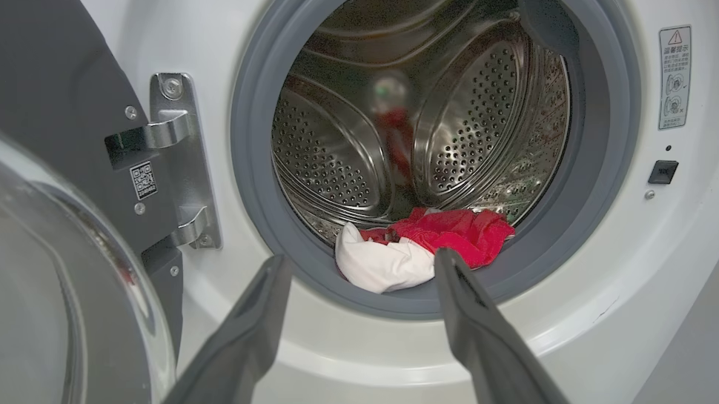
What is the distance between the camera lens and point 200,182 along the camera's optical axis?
0.267m

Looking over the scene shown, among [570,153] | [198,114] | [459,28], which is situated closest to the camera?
[198,114]

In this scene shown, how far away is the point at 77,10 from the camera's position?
0.158 meters

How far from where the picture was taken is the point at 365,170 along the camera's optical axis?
2.021ft

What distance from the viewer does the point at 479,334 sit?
0.073 metres

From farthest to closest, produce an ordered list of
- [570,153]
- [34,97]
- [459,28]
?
[459,28] → [570,153] → [34,97]

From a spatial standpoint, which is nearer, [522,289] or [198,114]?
[198,114]

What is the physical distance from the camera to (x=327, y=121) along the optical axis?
1.874 feet

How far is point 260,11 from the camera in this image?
22.2 centimetres

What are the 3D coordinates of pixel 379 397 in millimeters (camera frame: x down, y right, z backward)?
(203, 20, -382)

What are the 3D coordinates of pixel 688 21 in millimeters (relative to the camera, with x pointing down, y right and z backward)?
(-128, 231, -239)

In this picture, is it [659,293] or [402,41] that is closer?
[659,293]

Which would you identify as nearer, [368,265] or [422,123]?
[368,265]

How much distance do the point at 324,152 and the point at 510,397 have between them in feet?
1.798

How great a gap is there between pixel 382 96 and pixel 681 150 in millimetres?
377

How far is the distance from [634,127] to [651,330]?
232 millimetres

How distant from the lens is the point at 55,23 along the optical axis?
0.492 feet

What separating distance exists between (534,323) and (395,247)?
0.530 feet

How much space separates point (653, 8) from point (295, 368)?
1.352ft

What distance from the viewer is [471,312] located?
7.9 centimetres

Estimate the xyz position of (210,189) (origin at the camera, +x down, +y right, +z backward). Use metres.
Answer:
(-0.009, -0.110, -0.272)

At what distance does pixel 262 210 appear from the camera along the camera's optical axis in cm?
28.7

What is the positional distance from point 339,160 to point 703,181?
1.476 ft
